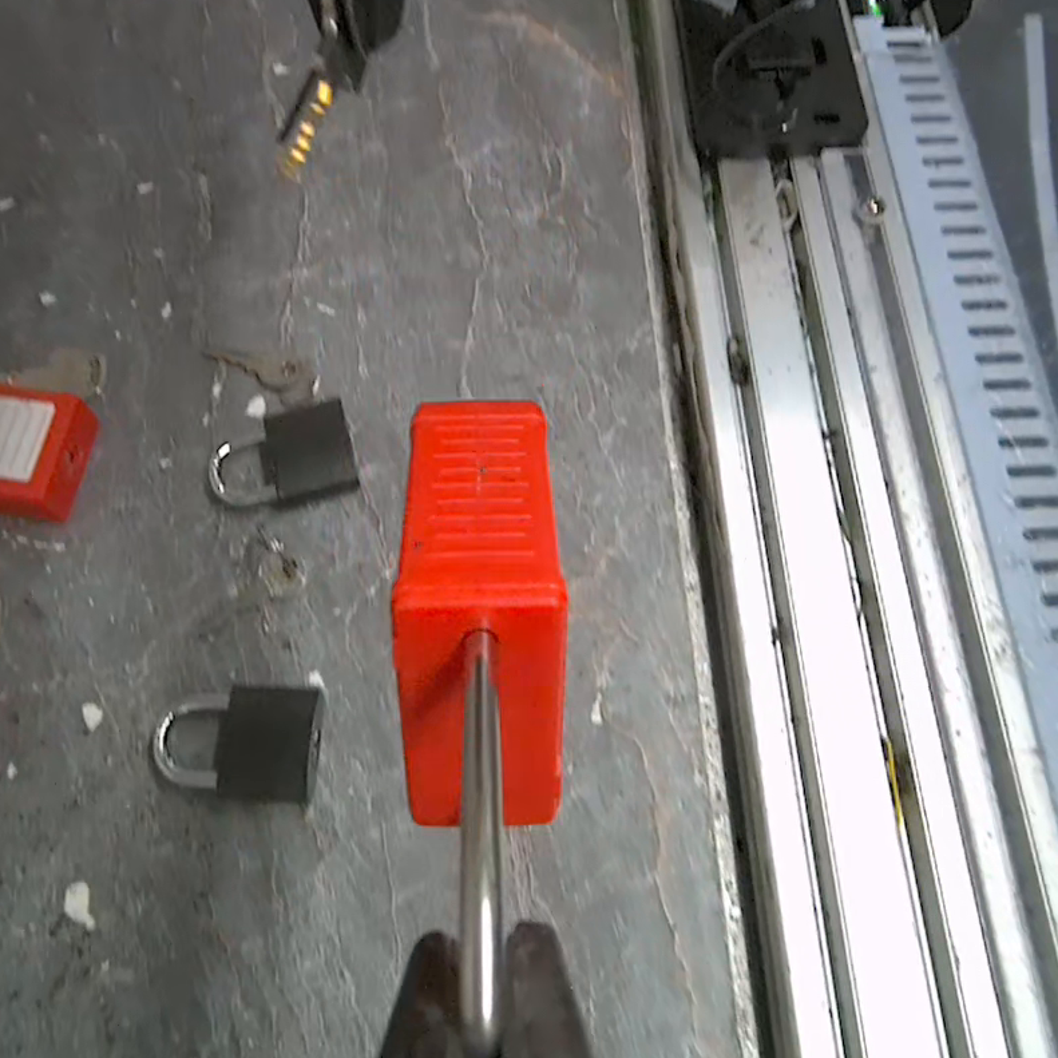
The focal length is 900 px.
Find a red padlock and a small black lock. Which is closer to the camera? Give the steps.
Red padlock: pixel (483, 578), depth ~ 10.7 cm
Small black lock: pixel (305, 450), depth ~ 31.2 cm
Comparison: 10.7 < 31.2
Closer to the camera: red padlock
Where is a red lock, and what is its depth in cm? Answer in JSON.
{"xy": [11, 444], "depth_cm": 30.3}
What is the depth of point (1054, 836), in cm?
27.0
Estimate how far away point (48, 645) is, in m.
0.297
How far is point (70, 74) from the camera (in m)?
0.396
